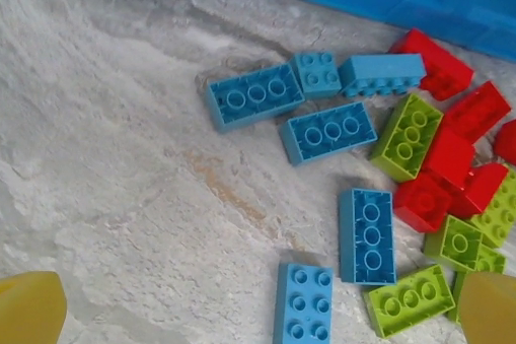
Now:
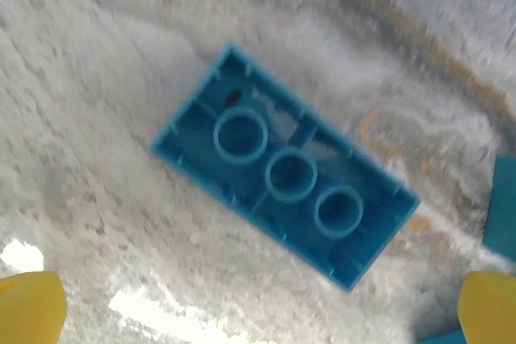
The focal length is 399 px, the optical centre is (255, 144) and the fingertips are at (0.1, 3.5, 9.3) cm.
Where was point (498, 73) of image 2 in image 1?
[273, 35]
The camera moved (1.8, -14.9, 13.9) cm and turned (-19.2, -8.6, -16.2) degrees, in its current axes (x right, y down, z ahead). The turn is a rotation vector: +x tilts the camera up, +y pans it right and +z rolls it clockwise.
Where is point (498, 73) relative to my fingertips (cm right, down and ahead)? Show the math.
Match in image 1: (273, 35)
Lens distortion: small
Without the rotation = (273, 35) rotated by (19.2, 8.6, 16.2) degrees = (399, -112)
Disparity in y = -112 − 73 = -185 px
Pixels from centre = -112 − 144 = -256 px
Depth = (focal length × move down − pixels from centre × move ahead) ÷ disparity = (399 × (-14.9) − (-256) × 13.9) ÷ (-185) = (-5945.1 − (-3558.4)) ÷ (-185) = -2386.7 ÷ (-185) = 12.9 cm
Right of the camera = (x − centre x) × depth ÷ focal length = (498 − 255) × 12.9 ÷ 399 = 7.9 cm
Down from the camera = (y − centre y) × depth ÷ focal length = (73 − 144) × 12.9 ÷ 399 = -2.3 cm
From the fingertips = (right, down, depth) − fingertips = (7.9, -2.3, 12.9) − (0.1, 3.5, 9.3) = (7.8, -5.8, 3.6) cm
Would the fingertips close on that exact spot? no
